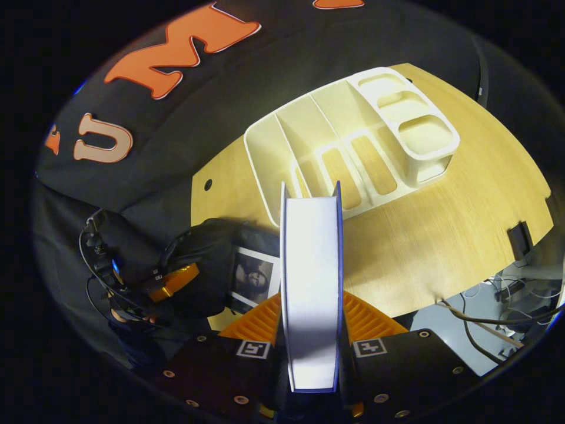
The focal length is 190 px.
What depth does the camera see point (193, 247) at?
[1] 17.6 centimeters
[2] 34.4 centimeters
2
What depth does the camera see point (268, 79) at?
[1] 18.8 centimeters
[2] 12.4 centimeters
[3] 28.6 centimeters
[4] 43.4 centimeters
4
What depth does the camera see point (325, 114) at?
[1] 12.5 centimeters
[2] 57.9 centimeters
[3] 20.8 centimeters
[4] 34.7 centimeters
4
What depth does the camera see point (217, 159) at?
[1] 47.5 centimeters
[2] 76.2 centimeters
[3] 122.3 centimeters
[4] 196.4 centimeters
2
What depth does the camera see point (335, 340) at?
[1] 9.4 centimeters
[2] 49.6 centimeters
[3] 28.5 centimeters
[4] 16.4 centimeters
1
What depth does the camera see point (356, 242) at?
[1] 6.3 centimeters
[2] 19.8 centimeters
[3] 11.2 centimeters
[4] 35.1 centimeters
4
